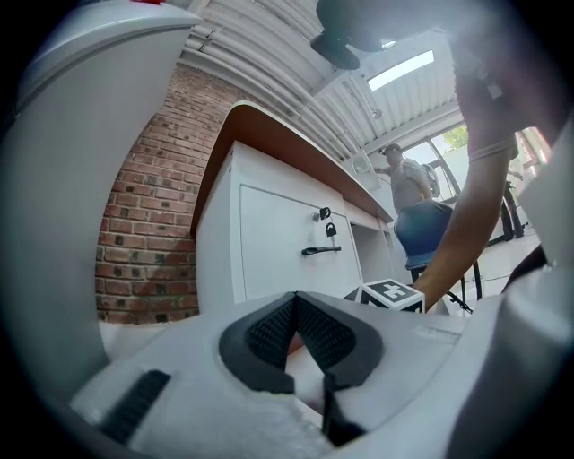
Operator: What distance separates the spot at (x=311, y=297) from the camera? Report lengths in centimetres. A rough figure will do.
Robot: Depth: 10cm.
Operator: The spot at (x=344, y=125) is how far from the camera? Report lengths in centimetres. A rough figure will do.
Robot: Maybe 217cm.
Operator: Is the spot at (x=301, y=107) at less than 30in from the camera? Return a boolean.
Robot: False
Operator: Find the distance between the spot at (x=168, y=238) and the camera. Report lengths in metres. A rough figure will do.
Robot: 0.47m.
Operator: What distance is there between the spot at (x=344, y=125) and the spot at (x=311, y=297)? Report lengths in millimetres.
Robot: Straight line: 3085mm.
